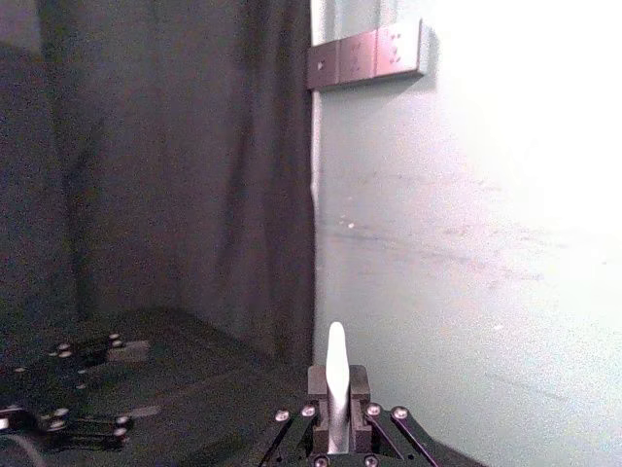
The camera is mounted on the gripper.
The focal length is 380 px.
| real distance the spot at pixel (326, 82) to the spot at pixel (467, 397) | 0.687 m |
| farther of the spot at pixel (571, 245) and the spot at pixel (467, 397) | the spot at pixel (467, 397) |
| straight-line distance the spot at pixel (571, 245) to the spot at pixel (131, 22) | 0.831 m |
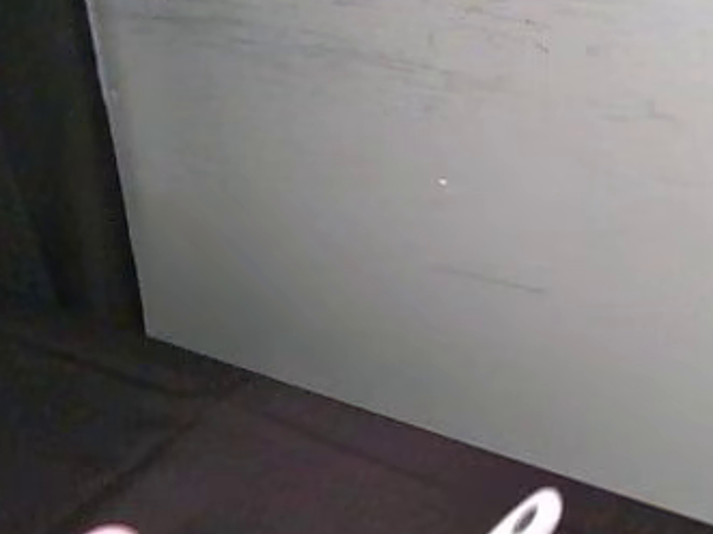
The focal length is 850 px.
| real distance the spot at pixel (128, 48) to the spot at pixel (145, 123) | 0.083 m |
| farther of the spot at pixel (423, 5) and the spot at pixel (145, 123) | the spot at pixel (145, 123) |
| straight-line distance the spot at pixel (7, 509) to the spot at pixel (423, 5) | 0.515 m |
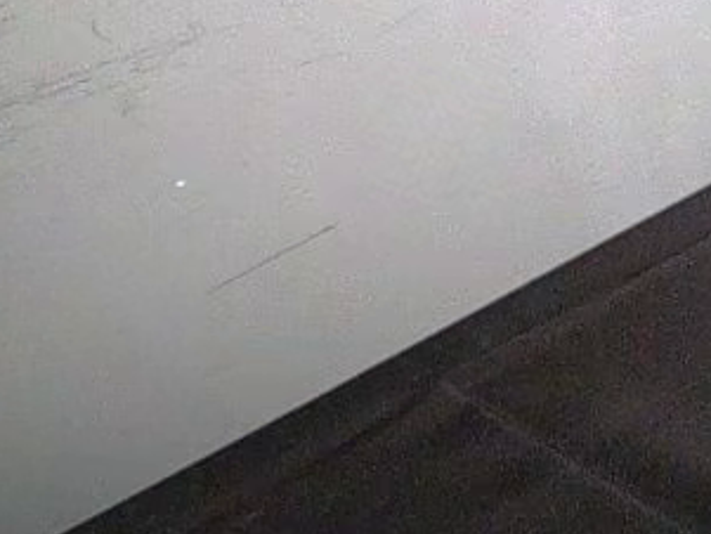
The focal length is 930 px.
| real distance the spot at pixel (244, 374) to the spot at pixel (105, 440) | 0.129 m |
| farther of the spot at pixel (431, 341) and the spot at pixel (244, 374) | the spot at pixel (244, 374) |
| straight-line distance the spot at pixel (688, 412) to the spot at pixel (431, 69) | 0.475 m |
